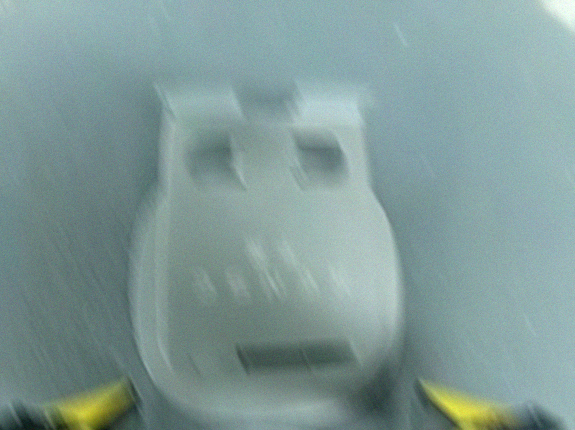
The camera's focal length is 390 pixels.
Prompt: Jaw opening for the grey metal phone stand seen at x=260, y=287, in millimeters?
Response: Approximately 86 mm.

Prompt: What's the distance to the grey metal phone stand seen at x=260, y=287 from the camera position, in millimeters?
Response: Approximately 100 mm.

